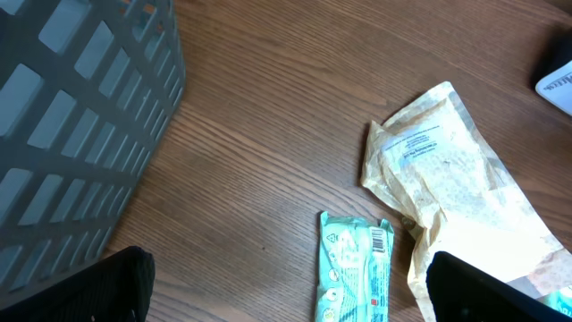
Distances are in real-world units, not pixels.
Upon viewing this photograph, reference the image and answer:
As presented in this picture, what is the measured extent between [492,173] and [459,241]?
0.268ft

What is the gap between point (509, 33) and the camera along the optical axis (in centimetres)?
39.2

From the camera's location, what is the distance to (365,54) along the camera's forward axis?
36.2cm

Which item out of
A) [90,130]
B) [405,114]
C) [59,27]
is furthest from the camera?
[405,114]

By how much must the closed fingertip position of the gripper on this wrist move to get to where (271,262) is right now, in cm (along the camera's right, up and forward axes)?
(-1.6, -7.2, 20.9)

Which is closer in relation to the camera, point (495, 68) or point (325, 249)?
point (325, 249)

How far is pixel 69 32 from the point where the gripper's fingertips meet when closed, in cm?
12.5

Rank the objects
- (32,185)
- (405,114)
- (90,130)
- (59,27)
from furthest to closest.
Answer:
(405,114), (90,130), (32,185), (59,27)

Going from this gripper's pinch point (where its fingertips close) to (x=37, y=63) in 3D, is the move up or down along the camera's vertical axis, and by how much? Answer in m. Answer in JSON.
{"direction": "up", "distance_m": 0.071}

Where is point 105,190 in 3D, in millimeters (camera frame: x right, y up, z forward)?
(-137, -21, 216)

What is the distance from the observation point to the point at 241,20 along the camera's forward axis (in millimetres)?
353

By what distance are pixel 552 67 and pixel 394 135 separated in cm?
24.0

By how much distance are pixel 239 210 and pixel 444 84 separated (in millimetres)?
270

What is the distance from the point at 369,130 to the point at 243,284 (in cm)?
21.5

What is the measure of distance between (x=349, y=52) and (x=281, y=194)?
0.642 feet

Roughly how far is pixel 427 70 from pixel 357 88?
0.323ft

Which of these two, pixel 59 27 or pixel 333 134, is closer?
pixel 59 27

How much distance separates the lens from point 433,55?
372mm

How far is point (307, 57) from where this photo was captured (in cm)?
35.3

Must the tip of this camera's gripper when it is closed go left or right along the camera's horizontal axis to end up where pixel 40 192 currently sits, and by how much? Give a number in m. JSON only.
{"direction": "left", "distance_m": 0.120}

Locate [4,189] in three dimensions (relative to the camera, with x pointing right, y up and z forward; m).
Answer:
(-0.115, -0.011, 0.117)

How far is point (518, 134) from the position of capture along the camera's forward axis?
0.364 meters

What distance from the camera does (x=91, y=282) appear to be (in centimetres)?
7.0

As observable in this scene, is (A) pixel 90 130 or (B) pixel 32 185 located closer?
(B) pixel 32 185

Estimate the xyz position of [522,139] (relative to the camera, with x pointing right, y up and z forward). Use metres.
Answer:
(0.297, 0.028, 0.363)

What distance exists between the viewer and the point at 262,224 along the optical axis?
1.019 feet

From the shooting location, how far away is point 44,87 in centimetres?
11.6
